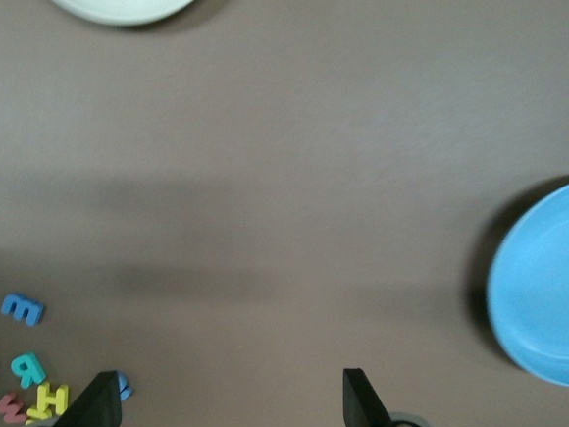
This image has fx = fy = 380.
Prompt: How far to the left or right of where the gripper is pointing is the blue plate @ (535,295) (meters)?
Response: right 0.270 m

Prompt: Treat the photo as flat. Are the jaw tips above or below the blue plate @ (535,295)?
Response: below

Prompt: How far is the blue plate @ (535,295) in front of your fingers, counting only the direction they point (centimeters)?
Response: around 18.2 cm

